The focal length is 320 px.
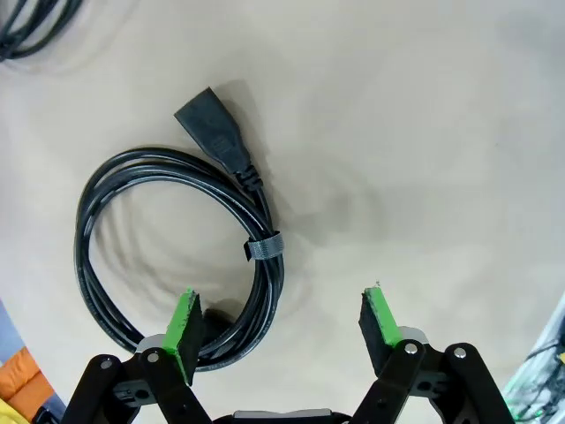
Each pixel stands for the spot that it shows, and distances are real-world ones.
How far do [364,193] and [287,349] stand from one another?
13.9cm

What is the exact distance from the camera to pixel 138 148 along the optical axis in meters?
0.176

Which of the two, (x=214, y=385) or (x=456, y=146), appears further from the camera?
(x=214, y=385)

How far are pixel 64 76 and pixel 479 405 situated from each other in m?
0.268

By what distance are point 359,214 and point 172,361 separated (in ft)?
0.433

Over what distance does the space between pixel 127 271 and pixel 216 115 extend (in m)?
0.144

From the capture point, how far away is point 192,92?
16.5 centimetres

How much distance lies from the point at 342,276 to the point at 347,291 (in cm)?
1.4

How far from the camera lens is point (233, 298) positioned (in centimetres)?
22.1

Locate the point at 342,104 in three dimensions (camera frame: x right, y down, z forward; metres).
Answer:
(0.032, -0.060, 0.160)

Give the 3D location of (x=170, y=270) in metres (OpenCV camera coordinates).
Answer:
(-0.079, 0.038, 0.217)

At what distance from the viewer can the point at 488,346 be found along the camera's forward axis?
0.224 m

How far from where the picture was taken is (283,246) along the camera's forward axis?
7.11 inches

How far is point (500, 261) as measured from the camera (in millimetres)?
189

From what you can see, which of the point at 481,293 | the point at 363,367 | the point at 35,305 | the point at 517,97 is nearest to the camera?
the point at 517,97

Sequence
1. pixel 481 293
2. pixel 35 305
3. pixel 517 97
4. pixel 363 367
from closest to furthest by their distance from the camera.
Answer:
pixel 517 97
pixel 481 293
pixel 363 367
pixel 35 305

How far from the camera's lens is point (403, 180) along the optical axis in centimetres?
17.4

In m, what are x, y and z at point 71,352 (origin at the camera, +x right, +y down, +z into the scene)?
(-0.243, 0.156, 0.290)

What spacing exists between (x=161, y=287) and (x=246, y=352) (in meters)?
0.080

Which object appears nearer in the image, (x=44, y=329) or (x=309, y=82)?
(x=309, y=82)

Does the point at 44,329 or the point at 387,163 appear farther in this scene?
the point at 44,329

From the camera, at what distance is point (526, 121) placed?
14.8cm

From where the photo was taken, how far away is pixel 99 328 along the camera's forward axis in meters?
0.259
